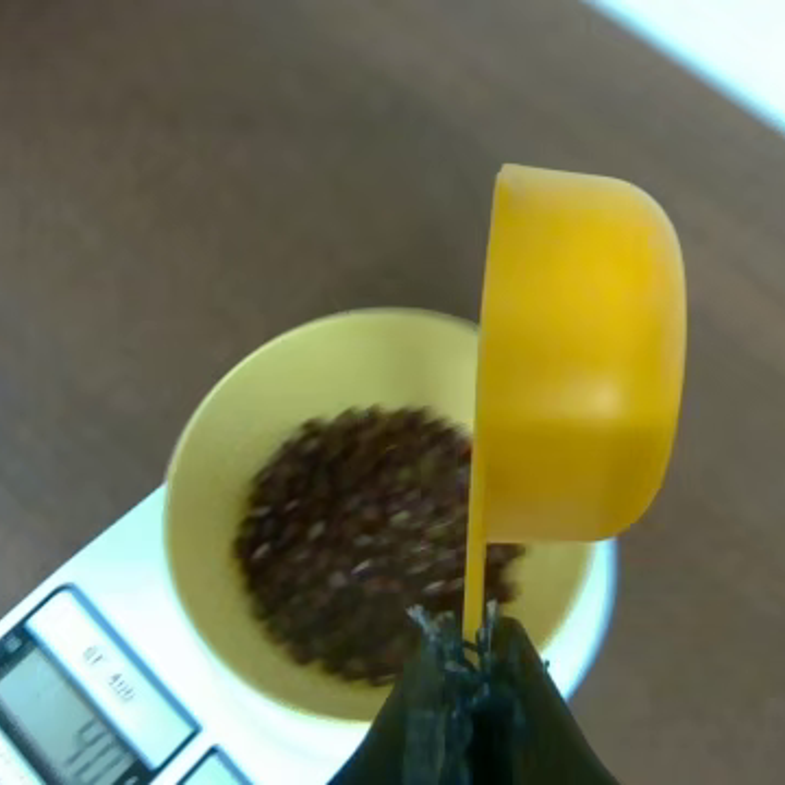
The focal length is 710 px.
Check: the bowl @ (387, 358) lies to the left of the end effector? Yes
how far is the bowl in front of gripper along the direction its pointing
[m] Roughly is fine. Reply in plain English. That'd be 0.15 m.
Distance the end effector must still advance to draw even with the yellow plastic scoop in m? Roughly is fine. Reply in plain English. Roughly 0.03 m ahead of the tips.
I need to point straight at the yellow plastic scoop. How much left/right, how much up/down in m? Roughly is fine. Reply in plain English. Shift it 0.02 m to the right and 0.03 m up.
